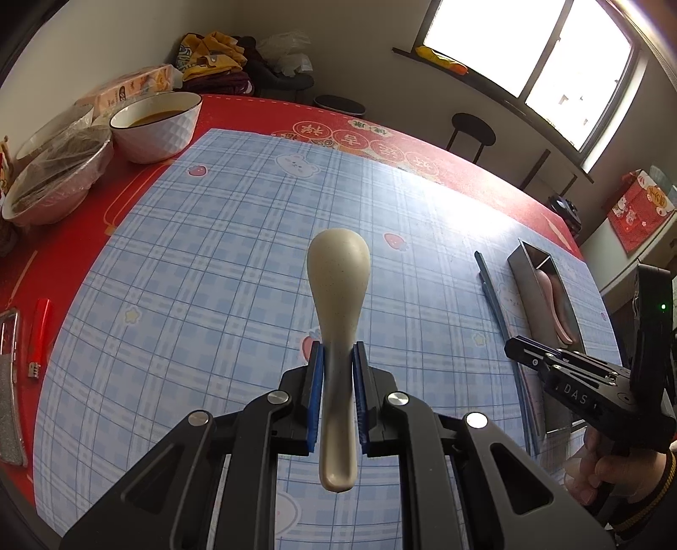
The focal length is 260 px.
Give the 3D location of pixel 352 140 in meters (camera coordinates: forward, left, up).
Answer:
(0.427, -0.030, 0.257)

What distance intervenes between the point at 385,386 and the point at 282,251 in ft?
0.597

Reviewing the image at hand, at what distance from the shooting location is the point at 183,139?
282mm

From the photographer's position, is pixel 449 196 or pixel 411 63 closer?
pixel 449 196

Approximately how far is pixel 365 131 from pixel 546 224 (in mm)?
517

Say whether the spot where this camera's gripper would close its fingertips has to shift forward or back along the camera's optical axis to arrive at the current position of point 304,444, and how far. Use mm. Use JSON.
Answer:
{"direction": "back", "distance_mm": 66}

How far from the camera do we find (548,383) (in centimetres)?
11.6

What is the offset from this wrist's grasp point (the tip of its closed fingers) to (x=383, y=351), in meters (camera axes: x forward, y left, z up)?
(0.080, -0.039, -0.024)

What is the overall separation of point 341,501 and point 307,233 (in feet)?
0.799

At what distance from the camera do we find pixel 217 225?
0.793 ft

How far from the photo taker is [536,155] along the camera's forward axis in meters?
1.051

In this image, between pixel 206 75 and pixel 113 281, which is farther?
pixel 206 75

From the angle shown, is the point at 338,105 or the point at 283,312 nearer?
the point at 283,312

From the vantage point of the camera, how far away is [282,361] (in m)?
0.185

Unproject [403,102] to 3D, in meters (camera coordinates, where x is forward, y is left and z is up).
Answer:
(0.996, -0.319, 0.851)

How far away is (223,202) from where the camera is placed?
0.262 metres

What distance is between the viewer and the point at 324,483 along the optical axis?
0.277 ft

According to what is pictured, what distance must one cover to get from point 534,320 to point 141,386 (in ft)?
1.392

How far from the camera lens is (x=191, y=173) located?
0.278 m

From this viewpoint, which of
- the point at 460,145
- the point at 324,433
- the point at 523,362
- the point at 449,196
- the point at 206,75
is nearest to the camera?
the point at 324,433

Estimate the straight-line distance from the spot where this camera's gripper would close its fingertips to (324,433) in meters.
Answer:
0.044

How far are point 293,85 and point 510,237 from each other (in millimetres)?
915

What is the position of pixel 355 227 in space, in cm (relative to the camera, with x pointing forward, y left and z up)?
(28.8, -2.2, 6.1)

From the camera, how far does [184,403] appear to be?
146 mm

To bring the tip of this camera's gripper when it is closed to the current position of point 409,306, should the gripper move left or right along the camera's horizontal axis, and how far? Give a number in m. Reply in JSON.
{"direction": "right", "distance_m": 0.071}

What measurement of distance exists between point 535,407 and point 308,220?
34.2 cm

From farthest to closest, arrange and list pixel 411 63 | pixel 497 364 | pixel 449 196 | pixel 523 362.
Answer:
pixel 411 63, pixel 449 196, pixel 497 364, pixel 523 362
